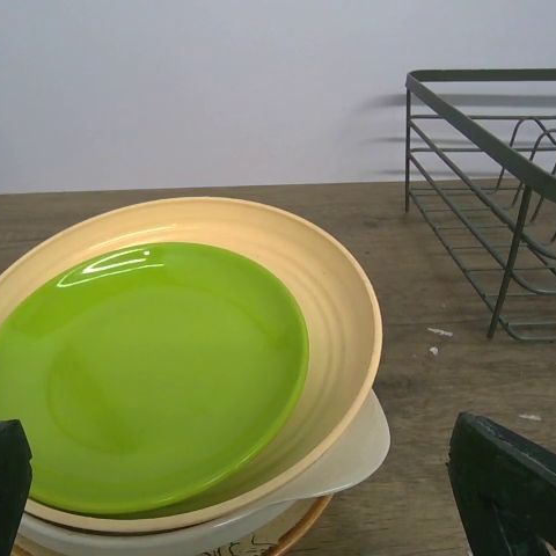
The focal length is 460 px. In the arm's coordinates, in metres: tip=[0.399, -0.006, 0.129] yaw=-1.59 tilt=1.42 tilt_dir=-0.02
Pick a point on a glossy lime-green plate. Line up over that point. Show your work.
Glossy lime-green plate: pixel (150, 370)
Spot straight below the gripper: below the image
Gap right in the image ≈ -0.041 m
Gap up in the image ≈ 0.096 m
Image right, in the arm's axes = (cos(yaw), sin(yaw)) = (cos(-1.59), sin(-1.59)) = (-0.019, -1.000)
Image up, in the arm's axes = (-sin(yaw), cos(yaw)) = (1.000, -0.019)
Move = gap right · image right + gap up · image up = -0.041 · (-0.019, -1.000) + 0.096 · (1.000, -0.019) = (0.097, 0.039) m
Goal = tip + move = (0.399, -0.006) + (0.097, 0.039) = (0.496, 0.033) m
Distance to move = √(0.097² + 0.039²) = 0.105 m
Already lined up (within 0.02 m)? 0.105 ≥ 0.02, so no
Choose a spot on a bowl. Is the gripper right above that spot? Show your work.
Bowl: pixel (327, 280)
Spot straight below the gripper: below the image
Gap right in the image ≈ 0.047 m
Gap up in the image ≈ 0.137 m
Image right, in the arm's axes = (cos(yaw), sin(yaw)) = (cos(-1.59), sin(-1.59)) = (-0.019, -1.000)
Image up, in the arm's axes = (-sin(yaw), cos(yaw)) = (1.000, -0.019)
Move = gap right · image right + gap up · image up = 0.047 · (-0.019, -1.000) + 0.137 · (1.000, -0.019) = (0.136, -0.050) m
Goal = tip + move = (0.399, -0.006) + (0.136, -0.050) = (0.535, -0.056) m
Distance to move = √(0.136² + (-0.050)²) = 0.145 m
Lined up (within 0.02 m)? 0.145 ≥ 0.02, so no
